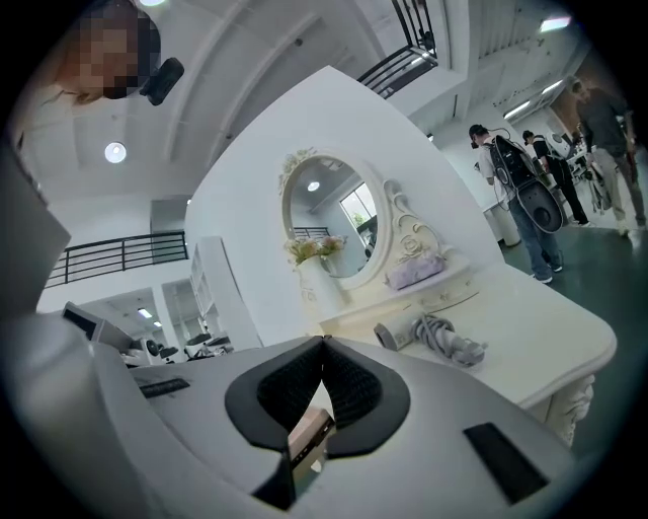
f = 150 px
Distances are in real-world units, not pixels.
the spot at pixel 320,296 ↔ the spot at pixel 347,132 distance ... 67.5 centimetres.
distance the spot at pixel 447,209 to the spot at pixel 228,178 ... 158.1 centimetres.
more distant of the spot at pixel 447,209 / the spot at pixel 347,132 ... The spot at pixel 347,132.
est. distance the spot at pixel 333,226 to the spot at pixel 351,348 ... 61.8 centimetres.
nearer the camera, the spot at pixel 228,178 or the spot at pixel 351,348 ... The spot at pixel 351,348.
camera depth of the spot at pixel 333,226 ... 67.2 centimetres.
